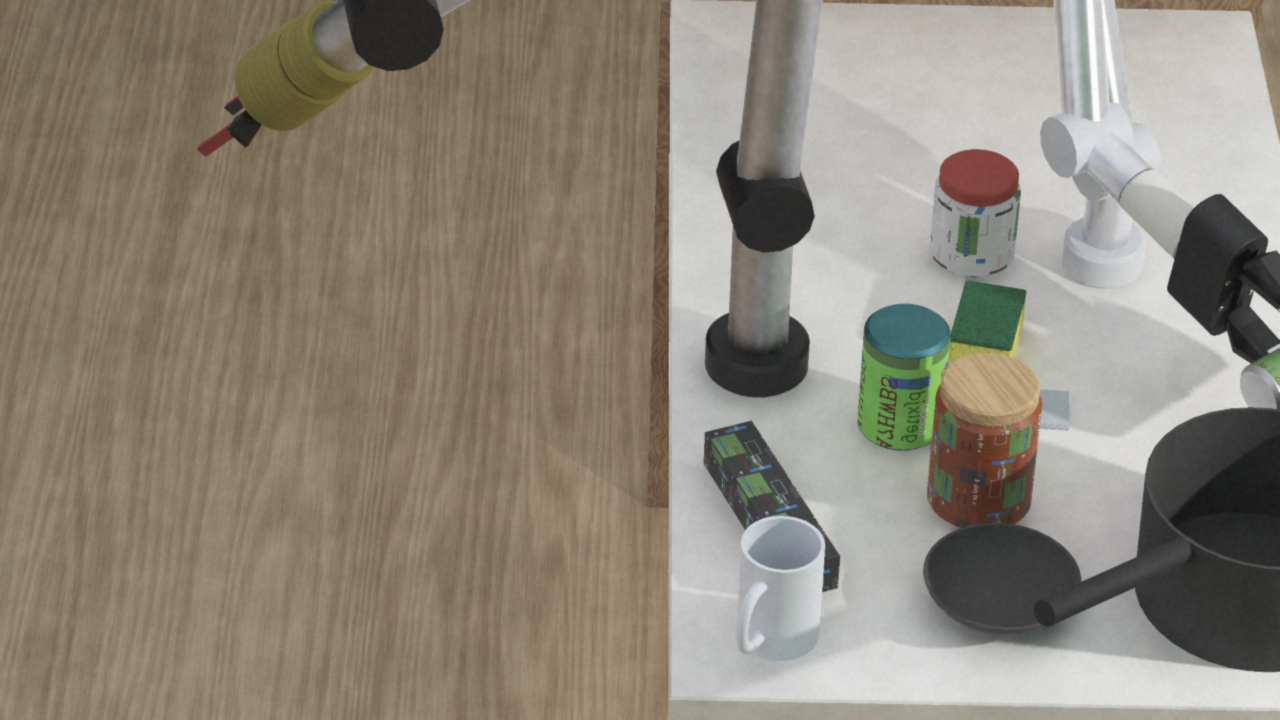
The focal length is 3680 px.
the mug seen at 780,588 observed depth ... 10 feet
viewer distance to the jar seen at 984,440 ... 10 feet
the bowl seen at 997,576 depth from viewpoint ... 10 feet
the can seen at 901,375 z-depth ... 10 feet
camera depth of the surface at 1111,270 ... 11 feet
the surface at 792,113 distance from viewpoint ... 10 feet
